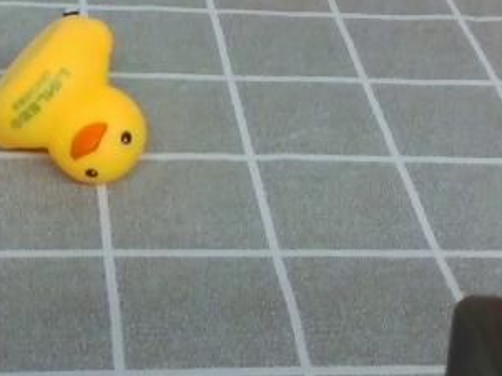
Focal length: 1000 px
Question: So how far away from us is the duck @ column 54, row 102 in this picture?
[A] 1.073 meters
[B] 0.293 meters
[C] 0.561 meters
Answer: [B]

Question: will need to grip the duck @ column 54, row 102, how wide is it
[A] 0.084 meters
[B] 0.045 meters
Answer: [B]

